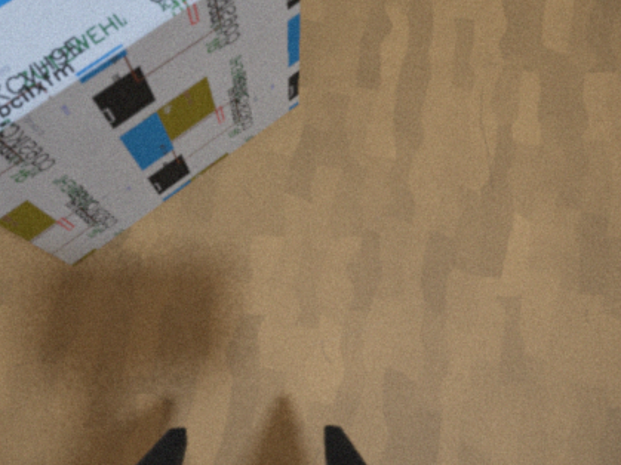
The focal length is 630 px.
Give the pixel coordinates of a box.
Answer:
(103, 68)

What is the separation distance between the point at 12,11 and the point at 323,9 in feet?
0.41

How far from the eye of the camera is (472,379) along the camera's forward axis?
19.5 centimetres

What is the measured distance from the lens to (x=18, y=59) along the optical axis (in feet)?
0.40

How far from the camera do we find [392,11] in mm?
226

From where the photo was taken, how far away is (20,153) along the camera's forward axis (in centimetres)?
13.0

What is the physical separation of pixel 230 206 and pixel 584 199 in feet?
0.39

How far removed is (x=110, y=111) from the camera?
0.460 feet

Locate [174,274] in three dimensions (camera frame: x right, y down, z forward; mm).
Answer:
(-44, 13, 200)

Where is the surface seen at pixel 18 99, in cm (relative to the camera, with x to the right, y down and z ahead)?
(-5.7, -2.6, 12.1)

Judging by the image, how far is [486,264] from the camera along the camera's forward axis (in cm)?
20.4

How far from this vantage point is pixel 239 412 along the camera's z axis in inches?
7.51

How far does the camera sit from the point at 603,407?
0.19 metres

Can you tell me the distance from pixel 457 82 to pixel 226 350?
0.397ft

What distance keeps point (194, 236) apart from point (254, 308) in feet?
0.10
